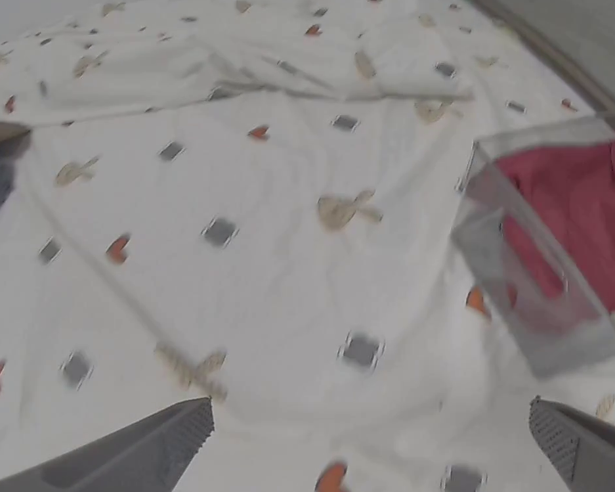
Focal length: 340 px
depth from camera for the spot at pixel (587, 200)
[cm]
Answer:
31.1 centimeters
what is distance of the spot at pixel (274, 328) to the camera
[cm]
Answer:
35.5 centimeters
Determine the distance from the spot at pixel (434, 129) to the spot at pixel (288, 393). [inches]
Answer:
17.4 inches
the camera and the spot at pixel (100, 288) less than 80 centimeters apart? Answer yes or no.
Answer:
yes
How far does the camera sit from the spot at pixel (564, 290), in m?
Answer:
0.221 meters
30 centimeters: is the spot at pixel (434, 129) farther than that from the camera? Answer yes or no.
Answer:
yes
